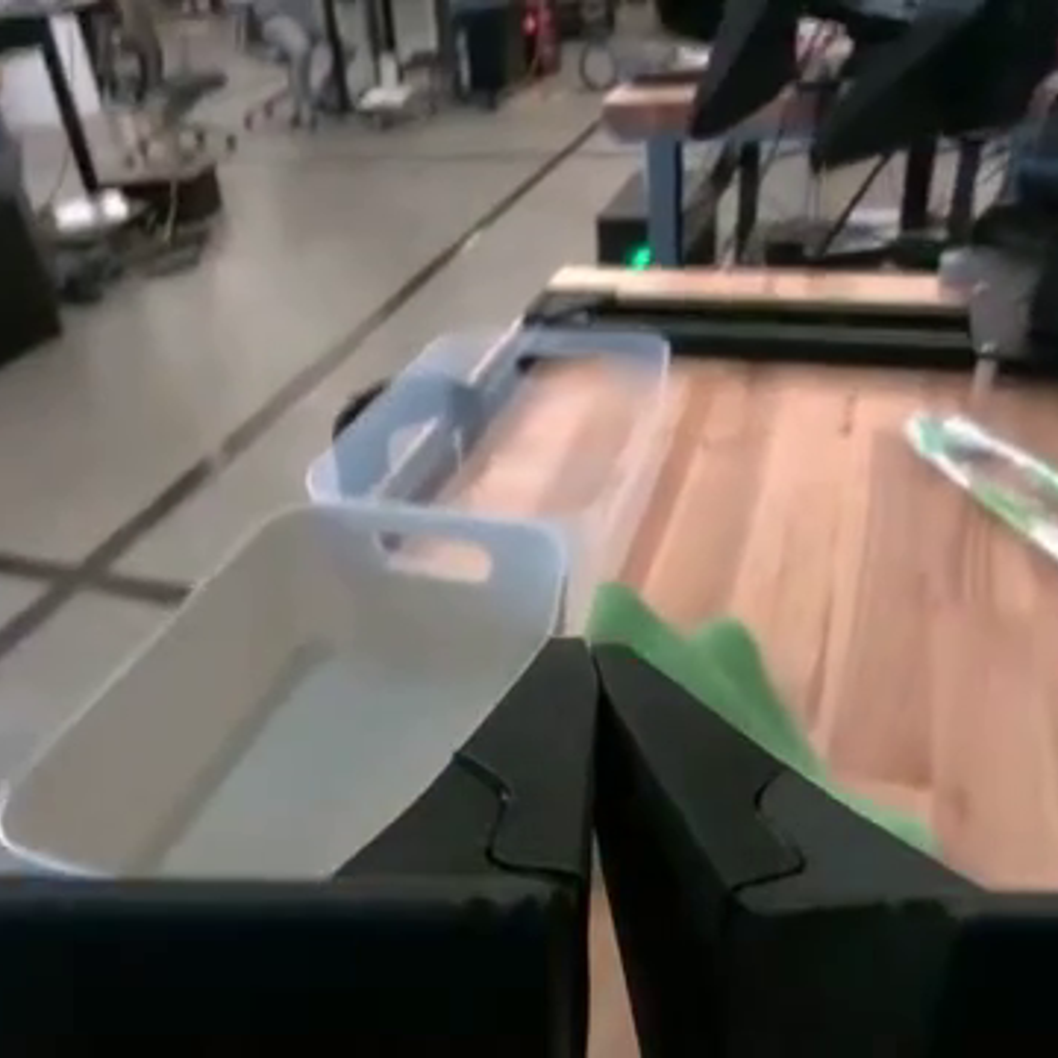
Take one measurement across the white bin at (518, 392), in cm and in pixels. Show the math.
Physical size ≈ 16.3 cm
Opposite edges: (400, 376), (649, 496)
Size in the image = √((649 − 400)² + (496 − 376)²) = 276 px
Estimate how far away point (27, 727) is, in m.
1.724
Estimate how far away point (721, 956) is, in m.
0.061
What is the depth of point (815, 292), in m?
0.760
